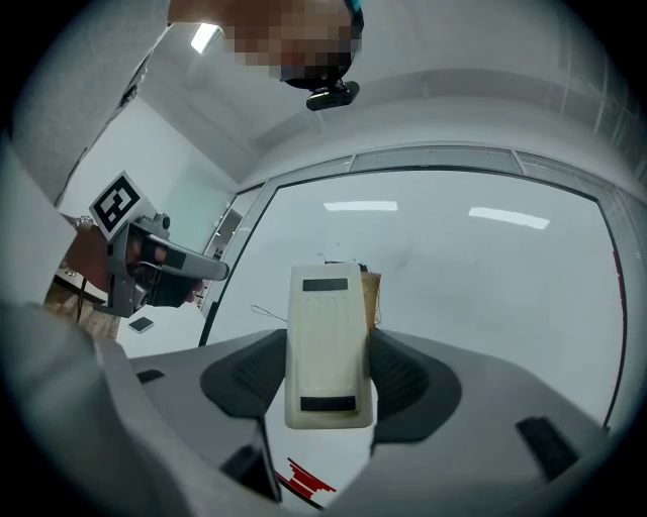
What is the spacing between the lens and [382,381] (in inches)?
2.56

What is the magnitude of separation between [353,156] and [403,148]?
36.7 cm

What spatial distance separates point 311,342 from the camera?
85 millimetres

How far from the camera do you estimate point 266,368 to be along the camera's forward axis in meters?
0.065

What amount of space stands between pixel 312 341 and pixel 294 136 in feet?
8.690

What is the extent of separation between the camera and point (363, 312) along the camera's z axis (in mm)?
91

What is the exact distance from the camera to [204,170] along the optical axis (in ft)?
5.535

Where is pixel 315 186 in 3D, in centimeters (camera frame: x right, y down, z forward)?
(-3.5, -25.1, 50.8)

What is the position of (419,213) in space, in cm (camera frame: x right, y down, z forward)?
(19.7, -9.3, 28.9)

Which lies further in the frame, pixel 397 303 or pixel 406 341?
pixel 397 303

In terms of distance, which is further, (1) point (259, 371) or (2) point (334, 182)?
(2) point (334, 182)

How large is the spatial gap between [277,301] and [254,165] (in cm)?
271.2

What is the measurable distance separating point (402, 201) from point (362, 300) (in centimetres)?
31.5

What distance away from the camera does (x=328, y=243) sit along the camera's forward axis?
14.69 inches

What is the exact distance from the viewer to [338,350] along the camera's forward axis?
0.266ft

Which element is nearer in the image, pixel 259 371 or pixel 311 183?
pixel 259 371

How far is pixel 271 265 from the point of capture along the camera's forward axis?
0.439m

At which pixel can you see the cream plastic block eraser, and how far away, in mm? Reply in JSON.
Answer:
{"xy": [326, 333], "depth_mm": 87}
